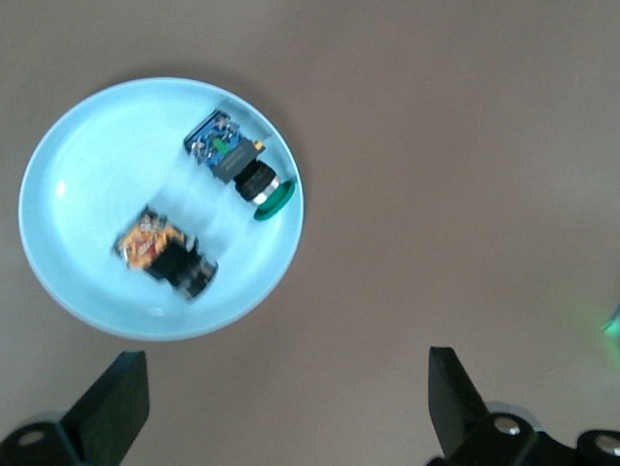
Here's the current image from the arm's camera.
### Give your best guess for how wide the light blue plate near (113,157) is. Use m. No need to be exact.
0.18

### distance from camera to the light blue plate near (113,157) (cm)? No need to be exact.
32

